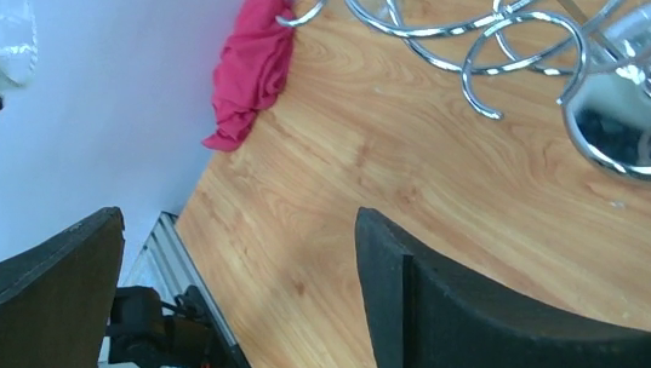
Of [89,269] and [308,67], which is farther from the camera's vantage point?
[308,67]

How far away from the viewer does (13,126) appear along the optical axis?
0.732 metres

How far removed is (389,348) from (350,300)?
440mm

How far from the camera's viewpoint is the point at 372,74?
631mm

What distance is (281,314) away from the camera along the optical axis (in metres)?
0.613

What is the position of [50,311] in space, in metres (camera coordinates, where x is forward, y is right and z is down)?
(0.092, -0.051, 0.024)

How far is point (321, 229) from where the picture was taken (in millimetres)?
609

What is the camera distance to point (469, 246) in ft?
1.542

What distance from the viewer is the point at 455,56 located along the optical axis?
0.549 metres

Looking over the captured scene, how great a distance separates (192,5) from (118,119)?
0.220 meters

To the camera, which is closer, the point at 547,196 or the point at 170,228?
the point at 547,196

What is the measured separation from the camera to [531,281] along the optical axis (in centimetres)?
42.4

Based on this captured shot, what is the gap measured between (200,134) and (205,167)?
64 millimetres

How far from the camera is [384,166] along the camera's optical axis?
0.570 m

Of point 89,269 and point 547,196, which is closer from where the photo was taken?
point 89,269

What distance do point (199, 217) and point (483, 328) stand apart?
78.9cm

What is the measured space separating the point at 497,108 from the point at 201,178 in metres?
0.519

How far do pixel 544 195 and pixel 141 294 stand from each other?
1.467ft

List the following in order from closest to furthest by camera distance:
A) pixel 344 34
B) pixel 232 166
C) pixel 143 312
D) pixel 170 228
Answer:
pixel 143 312, pixel 344 34, pixel 232 166, pixel 170 228

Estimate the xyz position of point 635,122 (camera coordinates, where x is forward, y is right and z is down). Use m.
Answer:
(0.385, 0.212, -0.043)

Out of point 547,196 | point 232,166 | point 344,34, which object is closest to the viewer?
point 547,196

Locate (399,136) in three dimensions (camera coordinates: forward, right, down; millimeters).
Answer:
(569, 77, -52)

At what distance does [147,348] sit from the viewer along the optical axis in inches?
23.24
